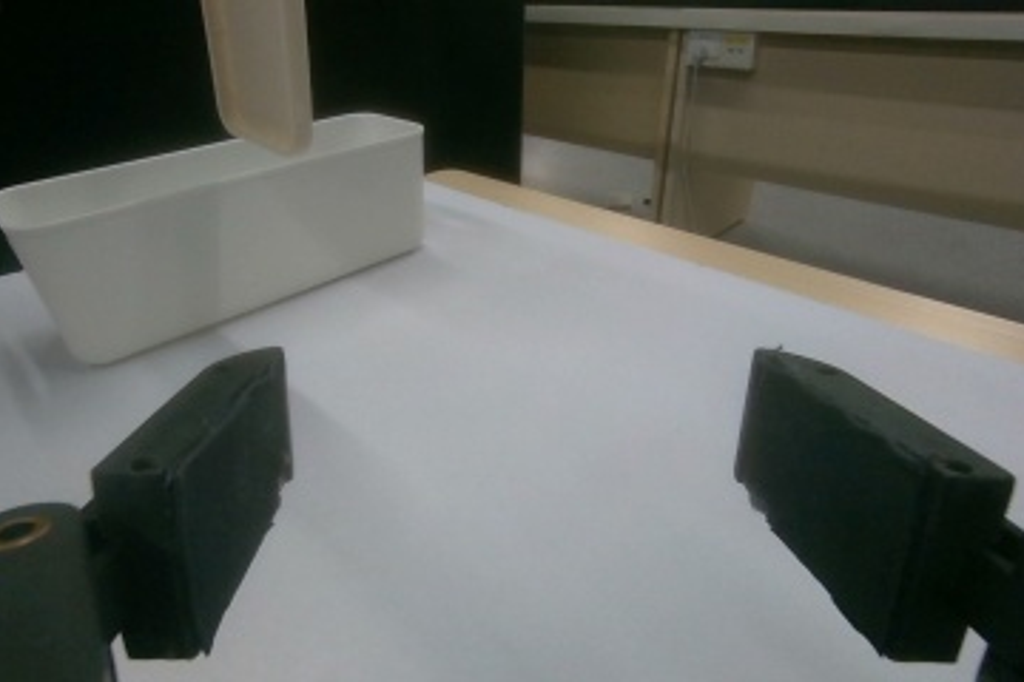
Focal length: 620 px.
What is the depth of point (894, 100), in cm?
135.4
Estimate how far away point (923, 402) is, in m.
0.31
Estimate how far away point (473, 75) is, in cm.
133.3
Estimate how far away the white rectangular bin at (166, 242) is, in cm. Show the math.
True span: about 25.6 cm
Edge pixels: (32, 280), (422, 196)
Apparent span = sqrt((422 - 32)^2 + (280 - 196)^2) = 399 px
Distance = focal length * true span / apparent span = 620 * 25.6 / 399 = 39.8 cm
